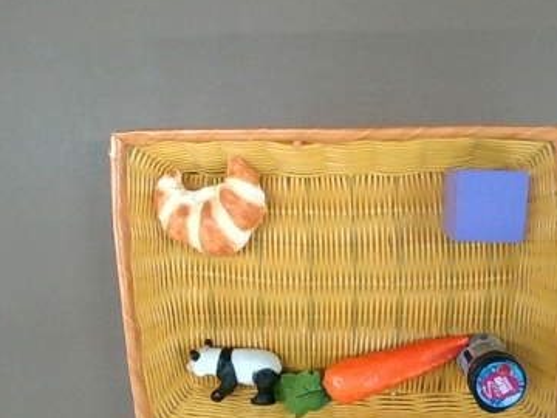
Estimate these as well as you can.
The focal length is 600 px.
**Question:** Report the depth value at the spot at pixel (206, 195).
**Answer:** 21.8 in

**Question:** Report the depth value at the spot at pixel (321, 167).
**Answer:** 22.2 in

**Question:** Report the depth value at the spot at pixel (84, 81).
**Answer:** 23.8 in

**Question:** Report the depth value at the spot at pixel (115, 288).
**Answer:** 23.9 in

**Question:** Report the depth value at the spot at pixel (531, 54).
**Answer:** 21.8 in

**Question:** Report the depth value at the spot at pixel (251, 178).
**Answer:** 21.6 in

